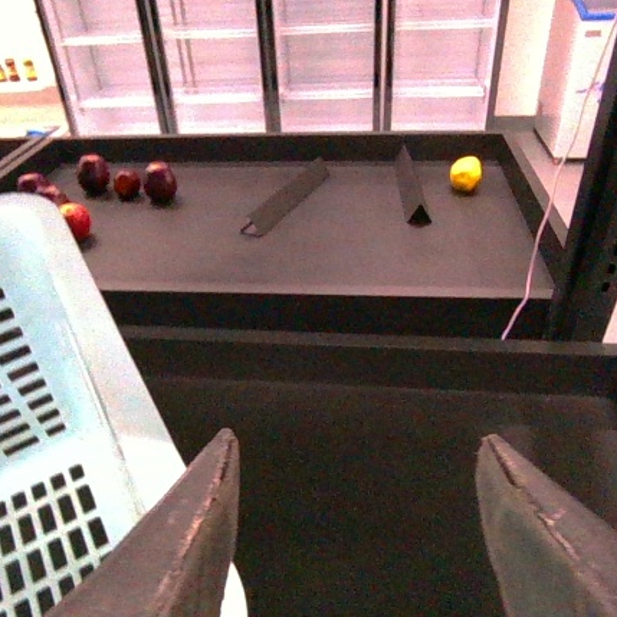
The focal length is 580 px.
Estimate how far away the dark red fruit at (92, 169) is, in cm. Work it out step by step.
True size ≈ 9.3 cm
Opposite edges: (92, 154), (92, 194)
Apparent size = 194 − 154 = 40 px
Distance from the camera = focal length × true size ÷ apparent size = 580 × 9.3 ÷ 40 = 134.8 cm
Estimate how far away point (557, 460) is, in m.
0.66
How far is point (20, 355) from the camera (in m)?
0.36
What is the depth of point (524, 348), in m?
0.73
